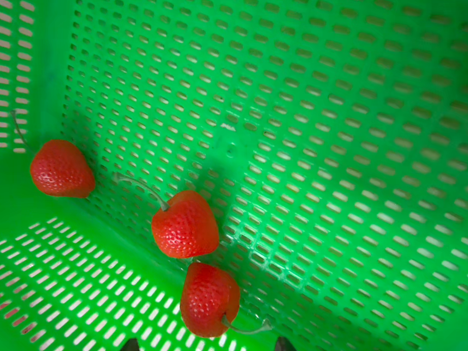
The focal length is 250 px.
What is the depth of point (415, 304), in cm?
13.8
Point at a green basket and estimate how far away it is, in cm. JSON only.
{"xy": [377, 172], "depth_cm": 13.1}
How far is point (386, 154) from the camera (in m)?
0.127
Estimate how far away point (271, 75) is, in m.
0.140
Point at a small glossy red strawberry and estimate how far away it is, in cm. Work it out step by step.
Pixel: (211, 290)
Opposite edges: (182, 294), (238, 309)
Apparent size = √((238 - 182)² + (309 - 294)²) = 58 px
True size ≈ 3.7 cm
Depth = focal length × true size / apparent size = 250 × 3.7 / 58 = 15.9 cm
